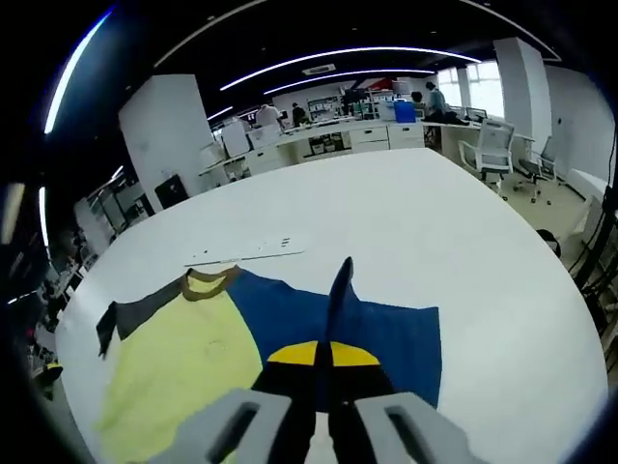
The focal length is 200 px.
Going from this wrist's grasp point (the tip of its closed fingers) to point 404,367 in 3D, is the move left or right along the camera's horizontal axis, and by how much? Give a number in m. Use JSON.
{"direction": "right", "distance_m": 0.062}

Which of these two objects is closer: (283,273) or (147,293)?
(283,273)

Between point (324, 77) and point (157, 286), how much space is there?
6624mm

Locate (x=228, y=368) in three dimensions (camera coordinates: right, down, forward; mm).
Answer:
(-100, 134, 181)

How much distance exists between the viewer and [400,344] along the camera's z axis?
0.160 meters

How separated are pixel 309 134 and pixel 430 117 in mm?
1423

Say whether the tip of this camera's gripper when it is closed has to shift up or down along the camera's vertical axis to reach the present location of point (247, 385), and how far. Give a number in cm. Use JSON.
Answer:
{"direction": "down", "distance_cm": 8.4}

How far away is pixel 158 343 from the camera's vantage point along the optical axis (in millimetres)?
219

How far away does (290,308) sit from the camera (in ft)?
0.771

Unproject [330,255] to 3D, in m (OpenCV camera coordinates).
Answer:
(0.018, 0.013, 0.310)

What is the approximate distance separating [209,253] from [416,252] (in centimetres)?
40.6

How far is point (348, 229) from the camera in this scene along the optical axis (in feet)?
1.165

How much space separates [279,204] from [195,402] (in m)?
0.471

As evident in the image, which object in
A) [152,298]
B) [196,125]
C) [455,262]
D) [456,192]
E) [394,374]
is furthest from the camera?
[196,125]

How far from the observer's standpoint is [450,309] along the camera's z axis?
0.184 metres

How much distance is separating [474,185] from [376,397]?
1.784 feet

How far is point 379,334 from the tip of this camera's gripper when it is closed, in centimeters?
6.8

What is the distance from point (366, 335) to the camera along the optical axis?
0.169 metres

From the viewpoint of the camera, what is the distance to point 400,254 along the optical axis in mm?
275

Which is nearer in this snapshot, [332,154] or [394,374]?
[394,374]

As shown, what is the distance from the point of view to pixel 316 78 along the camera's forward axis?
4532 millimetres

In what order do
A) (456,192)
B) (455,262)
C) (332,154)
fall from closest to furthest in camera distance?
(455,262), (456,192), (332,154)

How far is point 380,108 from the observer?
2088 mm

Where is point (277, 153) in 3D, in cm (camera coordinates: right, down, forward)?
(-43.4, -99.1, 195.3)

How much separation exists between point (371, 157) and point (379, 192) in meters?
0.339

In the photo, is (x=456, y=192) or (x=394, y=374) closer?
(x=394, y=374)

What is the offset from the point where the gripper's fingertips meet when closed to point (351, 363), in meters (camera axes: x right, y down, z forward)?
(0.003, -0.002, -0.046)
